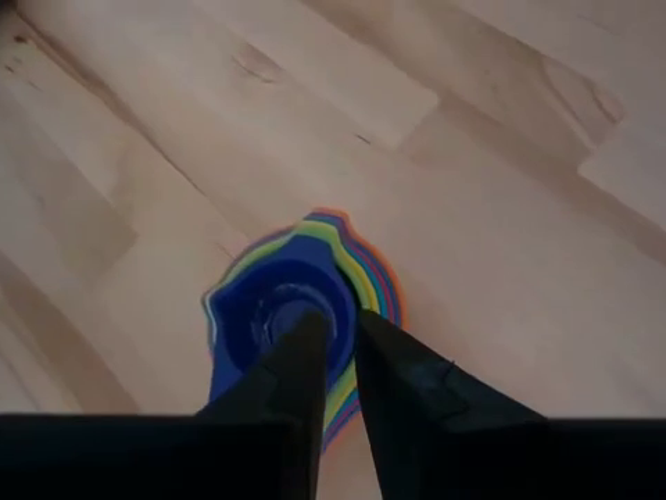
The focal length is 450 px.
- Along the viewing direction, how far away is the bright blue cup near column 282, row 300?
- About 17.7 cm from the camera.
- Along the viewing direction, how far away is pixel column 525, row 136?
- About 24.0 cm from the camera.
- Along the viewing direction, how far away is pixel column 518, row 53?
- About 25.3 cm from the camera.
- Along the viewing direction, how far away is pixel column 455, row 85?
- About 25.5 cm from the camera.
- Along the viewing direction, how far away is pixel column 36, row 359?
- About 26.3 cm from the camera.
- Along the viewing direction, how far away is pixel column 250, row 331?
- About 17.3 cm from the camera.
